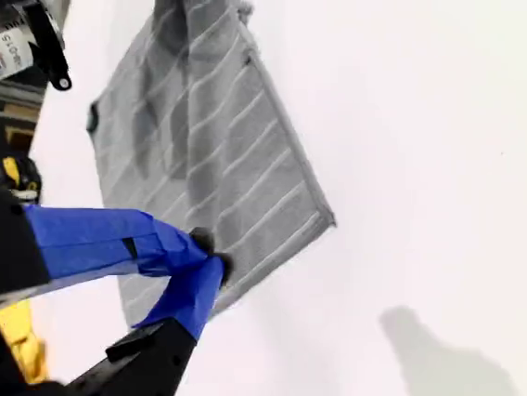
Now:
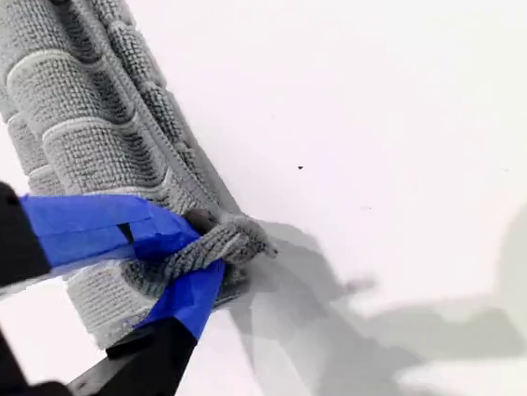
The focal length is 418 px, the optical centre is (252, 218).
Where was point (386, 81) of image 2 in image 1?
[335, 246]
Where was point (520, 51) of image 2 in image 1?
[385, 254]
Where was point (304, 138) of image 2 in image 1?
[300, 260]
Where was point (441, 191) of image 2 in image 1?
[349, 308]
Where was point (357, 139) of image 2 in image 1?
[320, 269]
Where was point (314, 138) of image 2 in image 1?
[304, 261]
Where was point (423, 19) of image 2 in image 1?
[353, 224]
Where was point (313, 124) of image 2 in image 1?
[304, 254]
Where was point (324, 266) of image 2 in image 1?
[296, 330]
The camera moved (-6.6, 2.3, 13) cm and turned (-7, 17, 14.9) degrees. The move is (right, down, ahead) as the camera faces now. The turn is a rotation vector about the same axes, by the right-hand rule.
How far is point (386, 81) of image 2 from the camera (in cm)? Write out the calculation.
In image 1: (335, 246)
Lens distortion: small
With the camera's turn undone = (335, 246) rotated by (7, -17, -14.9) degrees = (209, 189)
Parallax in x = 209 − 386 = -177 px
Pixels from centre = 209 − 252 = -43 px
Depth = (focal length × move right − pixels from centre × move ahead) ÷ parallax = (418 × (-6.6) − (-43) × 13) ÷ (-177) = (-2758.8 − (-559)) ÷ (-177) = -2199.8 ÷ (-177) = 12.4 cm
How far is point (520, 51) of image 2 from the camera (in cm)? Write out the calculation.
In image 1: (385, 254)
Lens distortion: small
With the camera's turn undone = (385, 254) rotated by (7, -17, -14.9) degrees = (256, 184)
Parallax in x = 256 − 520 = -264 px
Pixels from centre = 256 − 252 = 4 px
Depth = (focal length × move right − pixels from centre × move ahead) ÷ parallax = (418 × (-6.6) − 4 × 13) ÷ (-264) = (-2758.8 − 52) ÷ (-264) = -2810.8 ÷ (-264) = 10.6 cm
